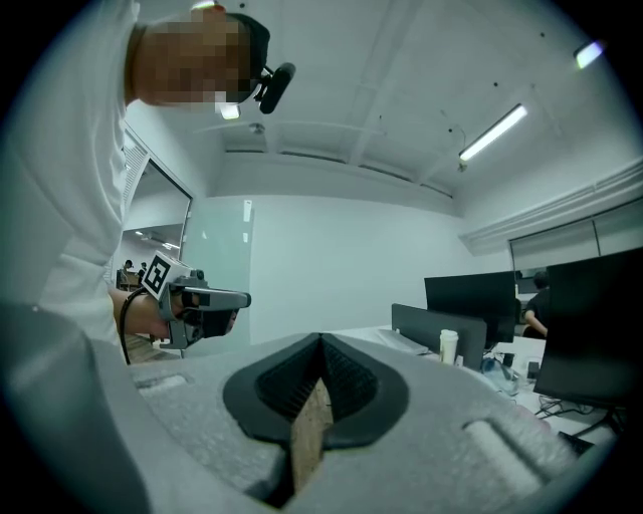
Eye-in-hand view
Input: Quick check: how far is point 347,175 from point 391,145, in metres? Reply in plain English.
Output: The Euclidean distance from point 347,175 to point 391,145 measures 1.02 m.
Input: Which one is more distant from the lens: point 391,145 or point 438,349? Reply in plain English.
Output: Ranking point 391,145 and point 438,349 by depth, the farther comes out as point 391,145.
Input: Do you think point 347,175 or point 349,291 is closer to the camera? Reply in plain English.
Output: Comparing point 347,175 and point 349,291, the smaller distance from the camera belongs to point 349,291.
Input: Could you check which is nearer to the camera, point 347,294 or point 362,223? Reply in plain English.
Output: Weighing point 347,294 against point 362,223 for camera distance, the nearer is point 347,294.
Input: Estimate the real-world distance between point 286,184 and point 347,294. Use metres. Reply in plain English.
Output: The vector from point 286,184 to point 347,294 has a length of 1.97 m.
Input: Estimate depth: point 286,184. Use metres. Reply in plain English.
Output: Point 286,184 has a depth from the camera of 2.31 m.
Input: Let me check the distance from point 349,291 to point 438,349. Use metres. Reply in plain English.
Output: distance from point 349,291 to point 438,349 is roughly 1.38 m
